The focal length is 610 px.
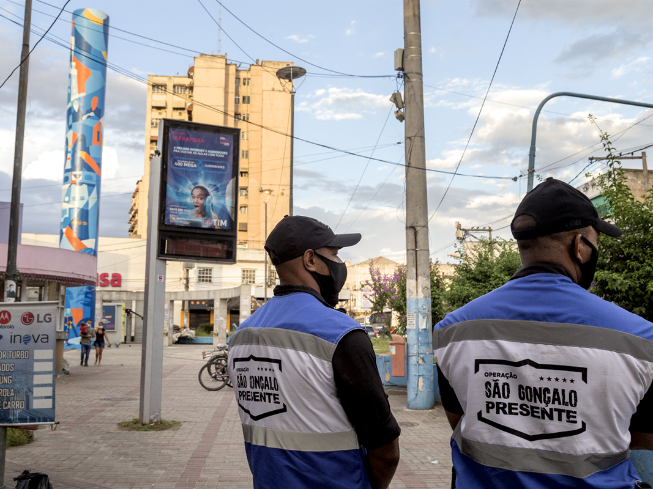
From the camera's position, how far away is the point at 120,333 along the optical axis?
143 feet

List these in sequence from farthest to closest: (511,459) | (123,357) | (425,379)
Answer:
1. (123,357)
2. (425,379)
3. (511,459)

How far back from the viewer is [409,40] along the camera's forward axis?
41.8 ft

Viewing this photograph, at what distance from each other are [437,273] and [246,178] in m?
60.5

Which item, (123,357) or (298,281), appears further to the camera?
(123,357)

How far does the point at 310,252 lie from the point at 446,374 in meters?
0.80

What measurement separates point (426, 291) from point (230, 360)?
9.59 metres

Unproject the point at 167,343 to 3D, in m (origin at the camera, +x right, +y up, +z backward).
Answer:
(-11.29, -7.04, -43.49)

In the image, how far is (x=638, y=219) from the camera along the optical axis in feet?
24.8

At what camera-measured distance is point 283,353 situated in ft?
8.05

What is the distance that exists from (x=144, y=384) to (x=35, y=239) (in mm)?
56345

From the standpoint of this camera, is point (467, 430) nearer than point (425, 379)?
Yes

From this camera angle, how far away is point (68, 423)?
1042 cm

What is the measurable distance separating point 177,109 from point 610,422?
80.3m

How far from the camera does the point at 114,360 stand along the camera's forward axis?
27.2 metres

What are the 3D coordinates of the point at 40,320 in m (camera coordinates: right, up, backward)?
(-2.80, -0.74, -5.95)

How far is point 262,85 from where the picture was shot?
7458 cm

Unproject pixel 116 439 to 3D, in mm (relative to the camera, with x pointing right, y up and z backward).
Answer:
(-3093, -2881, -8984)

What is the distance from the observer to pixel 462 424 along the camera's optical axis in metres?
2.16

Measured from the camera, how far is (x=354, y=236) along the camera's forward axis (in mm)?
2891

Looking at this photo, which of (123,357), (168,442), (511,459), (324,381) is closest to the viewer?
(511,459)

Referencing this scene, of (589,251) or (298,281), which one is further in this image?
(298,281)

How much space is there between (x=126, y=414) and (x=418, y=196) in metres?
7.00
